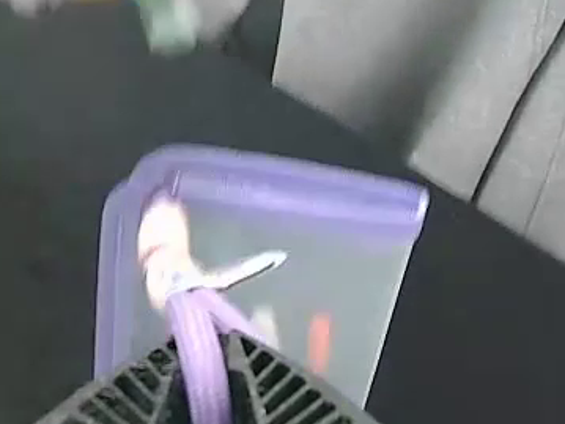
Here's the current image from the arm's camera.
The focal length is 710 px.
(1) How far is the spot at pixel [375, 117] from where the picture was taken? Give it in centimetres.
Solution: About 77.0 centimetres
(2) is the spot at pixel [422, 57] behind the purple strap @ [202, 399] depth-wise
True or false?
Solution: True
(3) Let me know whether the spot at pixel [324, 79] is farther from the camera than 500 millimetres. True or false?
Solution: True
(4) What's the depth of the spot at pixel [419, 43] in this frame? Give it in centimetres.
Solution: About 69.5 centimetres
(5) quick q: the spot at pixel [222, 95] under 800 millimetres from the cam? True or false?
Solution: True
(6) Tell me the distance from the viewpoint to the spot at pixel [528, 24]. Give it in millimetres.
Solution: About 616 millimetres
